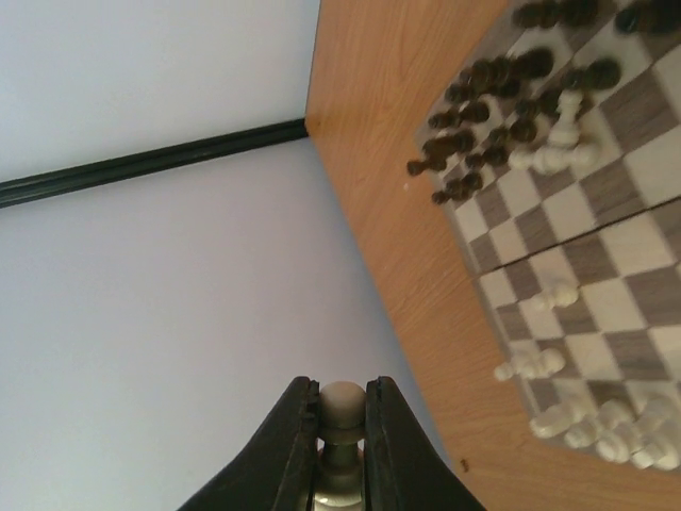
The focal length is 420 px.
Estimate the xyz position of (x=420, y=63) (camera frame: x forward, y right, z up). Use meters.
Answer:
(0.384, 0.075, 0.176)

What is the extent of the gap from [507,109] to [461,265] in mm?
183

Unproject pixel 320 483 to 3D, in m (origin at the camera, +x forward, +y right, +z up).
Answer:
(0.086, -0.004, -0.048)

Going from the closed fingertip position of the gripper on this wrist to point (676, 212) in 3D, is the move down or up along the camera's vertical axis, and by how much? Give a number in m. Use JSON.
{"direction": "up", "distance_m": 0.052}

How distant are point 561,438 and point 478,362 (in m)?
0.13

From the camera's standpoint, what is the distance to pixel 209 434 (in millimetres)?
601

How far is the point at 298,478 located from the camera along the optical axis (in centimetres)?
6.1

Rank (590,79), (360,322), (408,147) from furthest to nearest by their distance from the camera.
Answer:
1. (360,322)
2. (408,147)
3. (590,79)

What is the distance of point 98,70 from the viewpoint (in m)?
0.56

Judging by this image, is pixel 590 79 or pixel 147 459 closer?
pixel 590 79

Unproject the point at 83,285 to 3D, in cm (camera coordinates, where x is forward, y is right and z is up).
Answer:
(65.7, -40.8, -5.1)

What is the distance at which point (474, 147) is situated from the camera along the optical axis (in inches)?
12.29

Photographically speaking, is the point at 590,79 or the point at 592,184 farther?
the point at 592,184

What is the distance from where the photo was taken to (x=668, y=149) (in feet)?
0.61

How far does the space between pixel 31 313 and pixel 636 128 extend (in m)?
0.77

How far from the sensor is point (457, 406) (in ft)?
1.69

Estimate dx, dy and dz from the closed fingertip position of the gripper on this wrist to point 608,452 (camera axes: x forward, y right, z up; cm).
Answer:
(11.3, 13.4, -6.9)

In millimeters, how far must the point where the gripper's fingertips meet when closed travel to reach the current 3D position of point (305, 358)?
584

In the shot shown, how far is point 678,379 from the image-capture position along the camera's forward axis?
21.4 centimetres

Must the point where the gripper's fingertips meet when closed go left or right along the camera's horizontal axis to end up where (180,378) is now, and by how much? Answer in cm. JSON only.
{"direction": "left", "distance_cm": 24.2}

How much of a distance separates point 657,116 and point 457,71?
0.599ft

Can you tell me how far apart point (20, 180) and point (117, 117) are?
0.668 feet

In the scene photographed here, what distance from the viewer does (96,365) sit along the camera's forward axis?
61.5 cm

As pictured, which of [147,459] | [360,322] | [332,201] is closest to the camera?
[147,459]

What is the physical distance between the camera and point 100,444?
22.73 inches

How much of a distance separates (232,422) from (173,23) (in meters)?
0.56
